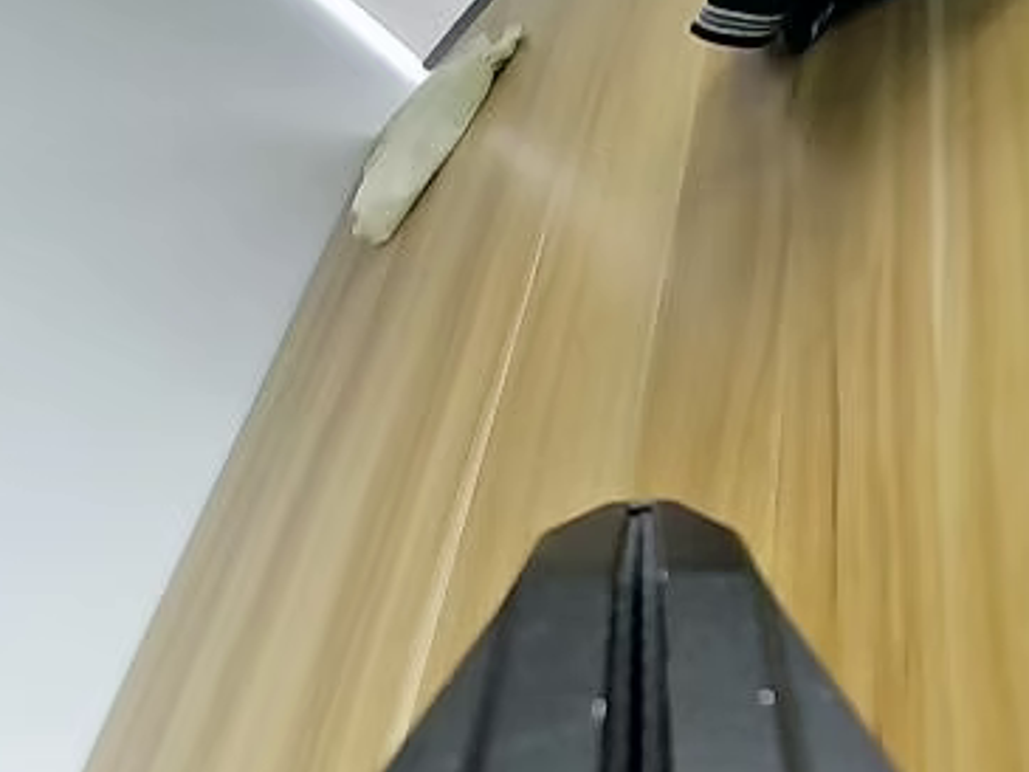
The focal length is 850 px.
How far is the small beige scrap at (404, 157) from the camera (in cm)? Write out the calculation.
True size: about 23.1 cm
Opposite edges: (353, 229), (490, 39)
Size in the image = sqrt((490 - 353)^2 + (229 - 39)^2) = 234 px
Distance from the camera = focal length * true size / size in the image = 850 * 23.1 / 234 = 83.9 cm
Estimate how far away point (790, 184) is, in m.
0.334
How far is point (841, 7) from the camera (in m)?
0.357
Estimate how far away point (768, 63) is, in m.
0.392
